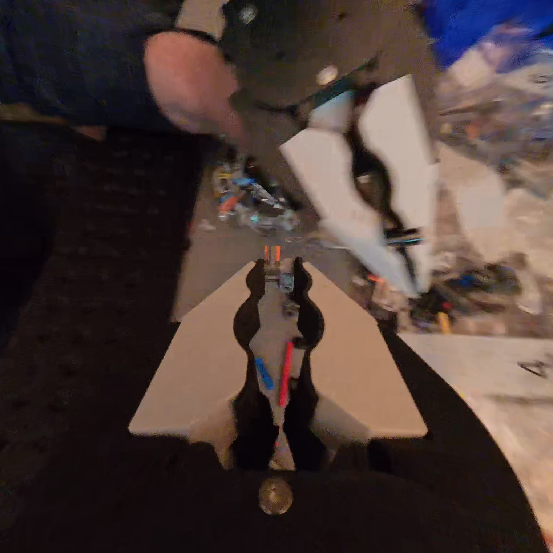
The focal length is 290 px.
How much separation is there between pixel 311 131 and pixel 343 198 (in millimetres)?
34

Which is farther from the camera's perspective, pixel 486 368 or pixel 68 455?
pixel 486 368

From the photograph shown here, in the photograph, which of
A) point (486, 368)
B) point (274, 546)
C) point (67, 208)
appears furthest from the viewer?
point (67, 208)

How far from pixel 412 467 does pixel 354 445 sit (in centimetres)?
1.1

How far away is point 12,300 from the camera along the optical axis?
0.322 meters

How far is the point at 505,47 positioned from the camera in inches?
15.29

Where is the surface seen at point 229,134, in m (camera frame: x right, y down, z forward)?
(-0.034, -0.101, 0.217)

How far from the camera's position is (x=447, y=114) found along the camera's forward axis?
361 mm

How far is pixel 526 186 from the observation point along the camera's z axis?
33.2 centimetres

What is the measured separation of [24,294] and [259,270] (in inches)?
13.62

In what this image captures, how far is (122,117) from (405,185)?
0.261 metres

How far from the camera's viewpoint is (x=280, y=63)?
0.135m

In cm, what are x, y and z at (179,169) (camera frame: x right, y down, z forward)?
(-9.1, -9.9, 28.0)

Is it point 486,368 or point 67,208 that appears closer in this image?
point 486,368

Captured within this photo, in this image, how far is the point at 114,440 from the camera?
0.059 m

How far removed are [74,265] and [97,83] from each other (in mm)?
150

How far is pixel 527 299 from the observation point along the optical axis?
217 mm

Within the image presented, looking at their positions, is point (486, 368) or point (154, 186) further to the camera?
point (154, 186)

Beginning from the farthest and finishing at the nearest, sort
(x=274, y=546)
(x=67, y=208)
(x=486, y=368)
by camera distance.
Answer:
(x=67, y=208), (x=486, y=368), (x=274, y=546)

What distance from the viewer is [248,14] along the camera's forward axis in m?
0.133

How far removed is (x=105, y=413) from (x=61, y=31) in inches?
12.04

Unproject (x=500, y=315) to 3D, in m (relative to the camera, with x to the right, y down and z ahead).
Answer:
(0.171, 0.031, 0.221)

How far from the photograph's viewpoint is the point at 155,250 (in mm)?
234
